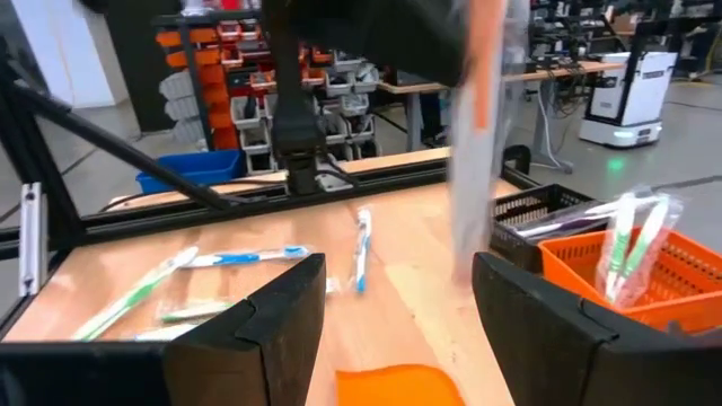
Q1. How far away from the viewer does pixel (308,61) sit? Use a full sentence.
A1. The distance from the camera to pixel (308,61) is 210.5 centimetres.

Q2. Going by depth from the camera, is pixel (148,272) the nearer one relative to pixel (160,228)?
A2. Yes.

Q3. Of pixel (650,34) and pixel (51,61), which has the smaller depth? Use a full sentence.
A3. Comparing pixel (650,34) and pixel (51,61), the smaller distance from the camera belongs to pixel (650,34).

Q4. Find the distance between pixel (31,187) and the camera. Use a full sentence.
A4. The z-distance from the camera to pixel (31,187) is 48.8 centimetres.

Q5. is pixel (55,223) closer than 71 centimetres to the camera
A5. Yes.

